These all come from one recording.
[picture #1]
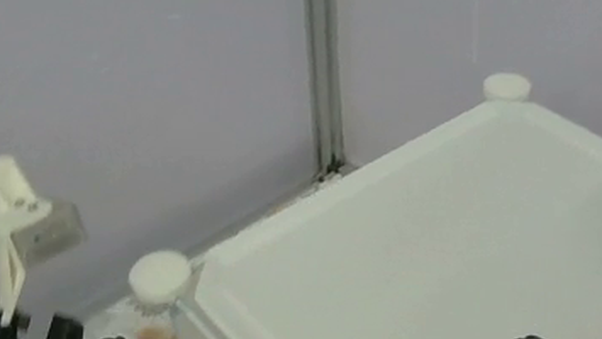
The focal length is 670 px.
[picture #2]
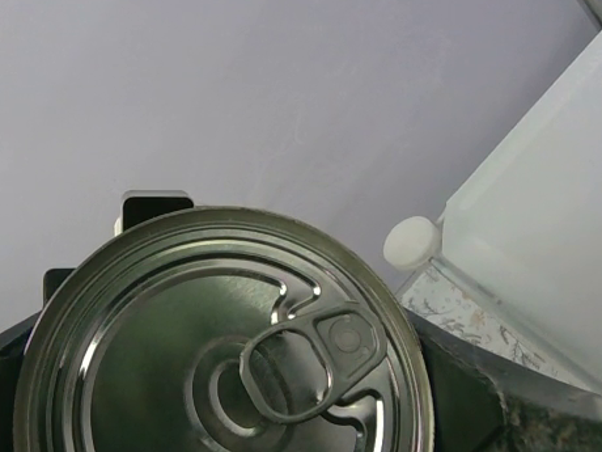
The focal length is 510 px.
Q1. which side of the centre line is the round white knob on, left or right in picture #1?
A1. Left.

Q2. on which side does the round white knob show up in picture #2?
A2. Right.

